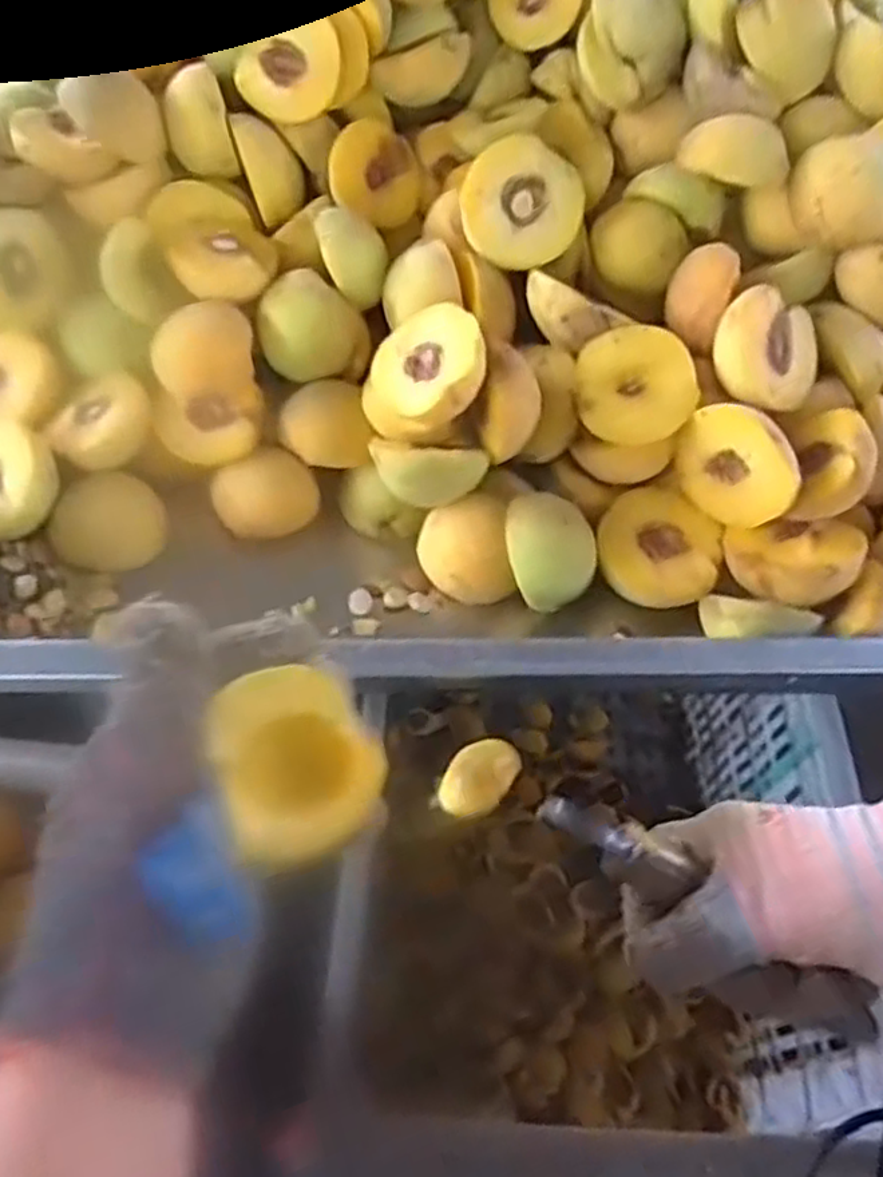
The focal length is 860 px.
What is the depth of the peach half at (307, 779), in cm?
29.9
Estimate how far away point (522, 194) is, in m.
0.504
